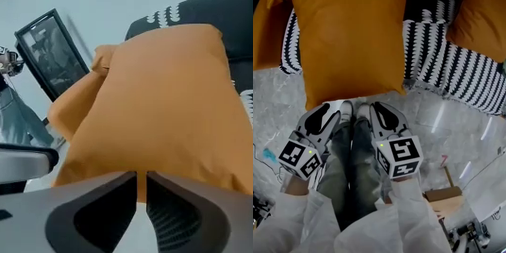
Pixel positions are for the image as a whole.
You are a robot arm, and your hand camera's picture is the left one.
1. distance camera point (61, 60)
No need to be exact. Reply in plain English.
About 106 cm.
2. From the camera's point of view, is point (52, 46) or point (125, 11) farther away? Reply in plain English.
Probably point (52, 46).
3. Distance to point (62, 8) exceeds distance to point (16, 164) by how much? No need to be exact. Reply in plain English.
76 cm.
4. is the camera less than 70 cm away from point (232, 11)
Yes.
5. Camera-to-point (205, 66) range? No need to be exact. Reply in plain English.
20 cm, roughly.
